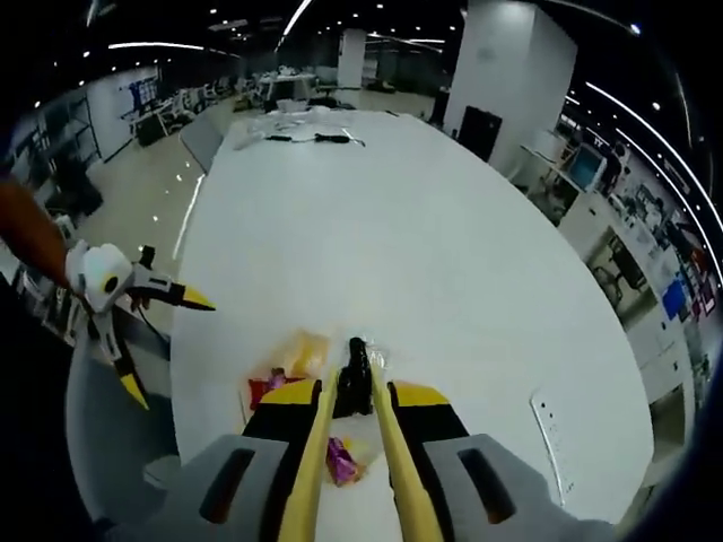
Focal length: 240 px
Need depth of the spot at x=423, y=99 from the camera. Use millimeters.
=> 4440
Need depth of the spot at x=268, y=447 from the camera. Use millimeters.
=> 51
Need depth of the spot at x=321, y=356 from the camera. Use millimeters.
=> 326
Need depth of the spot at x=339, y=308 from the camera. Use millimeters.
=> 397
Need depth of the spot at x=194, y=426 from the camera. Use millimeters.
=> 240
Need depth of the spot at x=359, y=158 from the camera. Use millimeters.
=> 765
